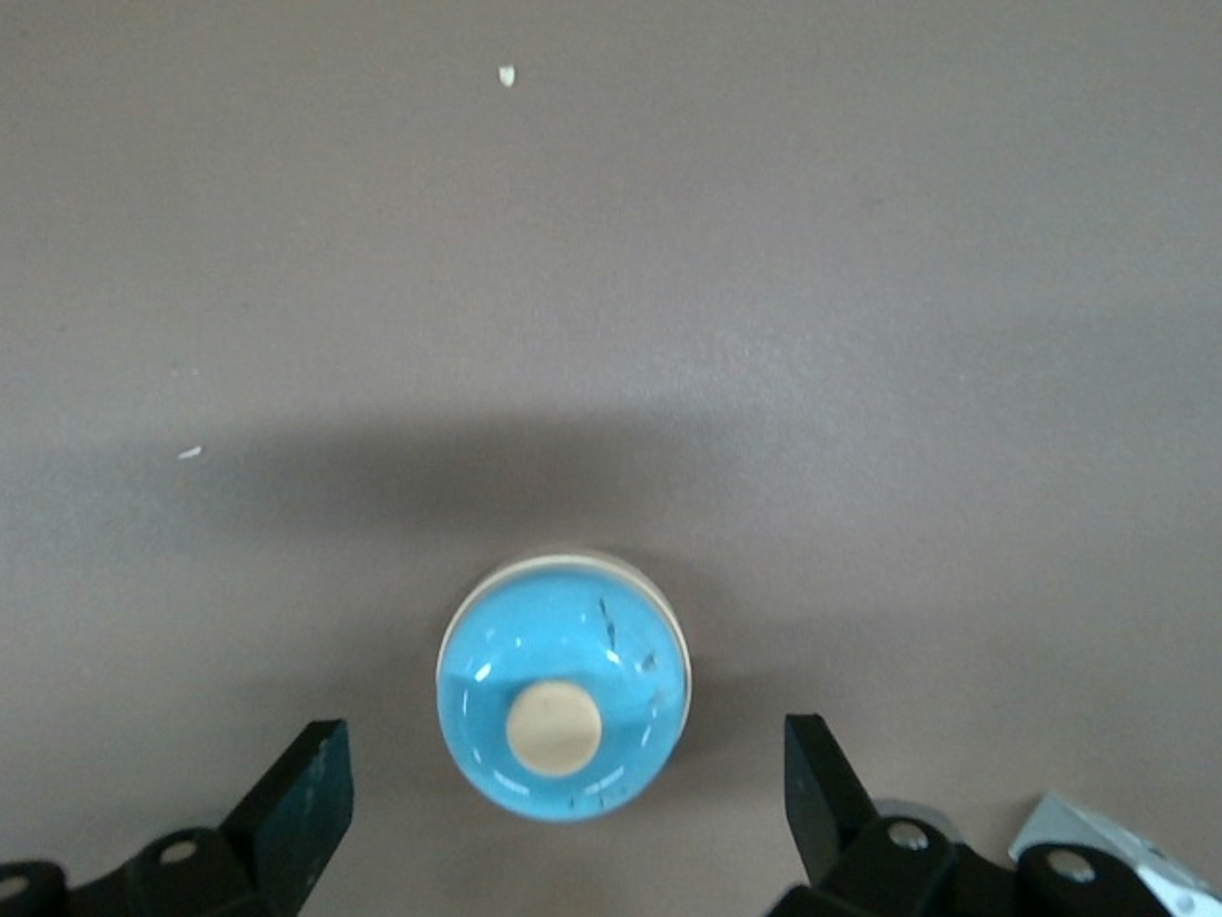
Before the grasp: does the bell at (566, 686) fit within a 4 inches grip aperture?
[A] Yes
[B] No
A
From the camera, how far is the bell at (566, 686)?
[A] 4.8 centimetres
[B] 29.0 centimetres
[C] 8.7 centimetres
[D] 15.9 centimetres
D
